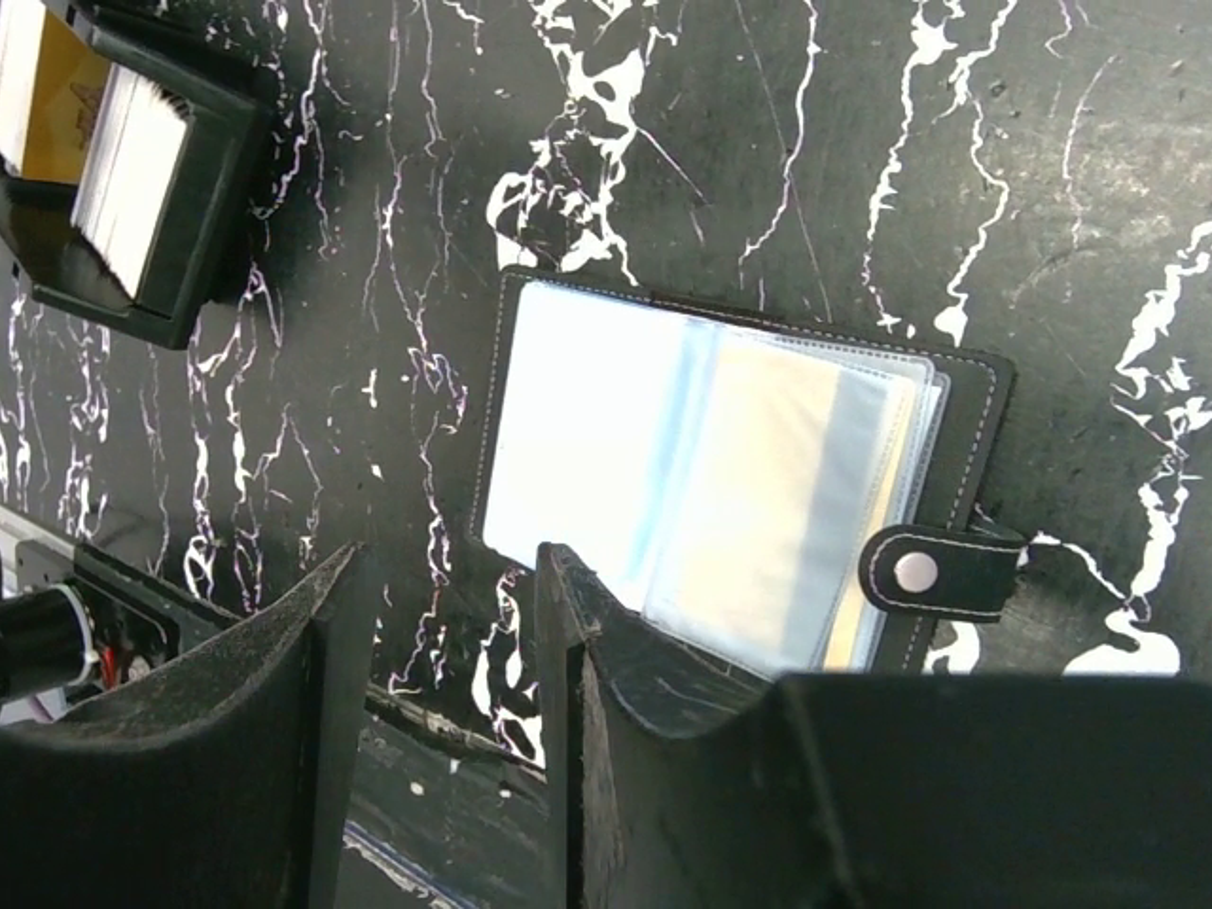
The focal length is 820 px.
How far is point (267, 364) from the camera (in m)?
0.383
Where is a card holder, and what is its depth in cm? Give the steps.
Location: (735, 449)
Endpoints: (481, 441), (1019, 541)
Apparent size = sqrt((1019 - 481)^2 + (541 - 441)^2) = 547 px
True size: about 16.6 cm
Distance from the camera = focal length * true size / apparent size = 820 * 16.6 / 547 = 24.9 cm
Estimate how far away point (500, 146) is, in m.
0.287
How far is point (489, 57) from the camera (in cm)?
28.5
